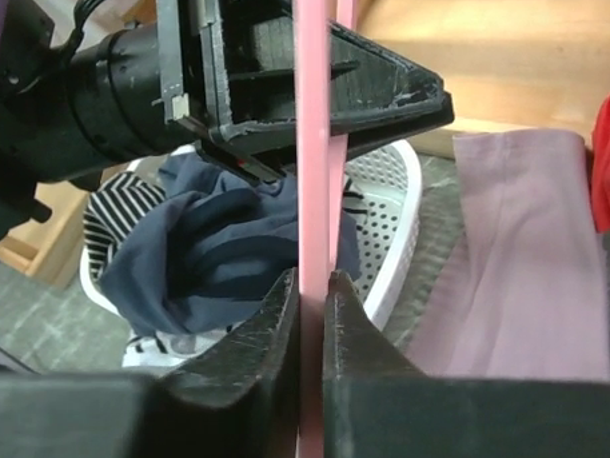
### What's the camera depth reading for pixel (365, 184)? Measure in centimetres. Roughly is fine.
54

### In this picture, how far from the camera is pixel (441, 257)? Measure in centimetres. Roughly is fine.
48

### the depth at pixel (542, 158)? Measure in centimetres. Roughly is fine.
42

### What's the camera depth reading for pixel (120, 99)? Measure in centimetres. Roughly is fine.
23

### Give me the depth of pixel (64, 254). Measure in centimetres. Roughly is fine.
70

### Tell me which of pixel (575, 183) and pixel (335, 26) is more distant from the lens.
pixel (575, 183)

